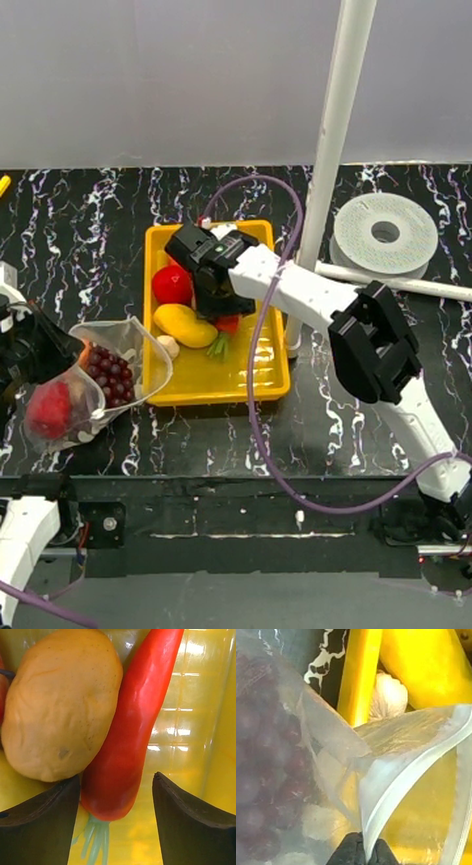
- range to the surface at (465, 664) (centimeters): 37.9
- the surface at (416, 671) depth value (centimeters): 35.9
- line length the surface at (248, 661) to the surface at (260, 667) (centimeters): 0.9
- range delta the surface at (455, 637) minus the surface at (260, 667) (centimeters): 5.5
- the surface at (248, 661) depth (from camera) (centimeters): 31.9
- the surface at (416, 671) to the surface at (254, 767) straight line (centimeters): 14.5
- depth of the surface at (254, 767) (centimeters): 29.3
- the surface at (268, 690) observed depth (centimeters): 30.7
